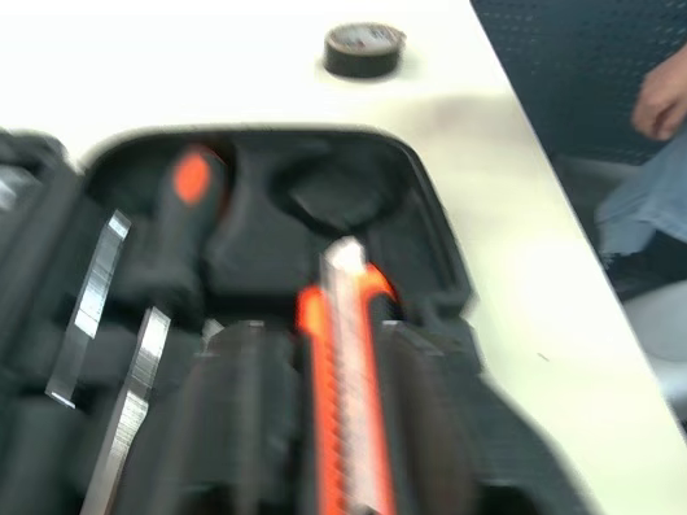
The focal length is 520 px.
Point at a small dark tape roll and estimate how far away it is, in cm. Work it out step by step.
Position in the image: (363, 51)
Edges: (326, 50), (402, 50)
Size in the image = 402 − 326 = 76 px
Real size ≈ 4.8 cm
Distance from the camera = focal length × real size / size in the image = 520 × 4.8 / 76 = 32.8 cm
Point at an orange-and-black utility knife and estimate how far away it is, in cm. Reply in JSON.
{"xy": [348, 427], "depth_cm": 8.2}
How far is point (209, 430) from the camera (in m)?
0.064
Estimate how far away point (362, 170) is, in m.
0.213
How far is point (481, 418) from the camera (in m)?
0.066
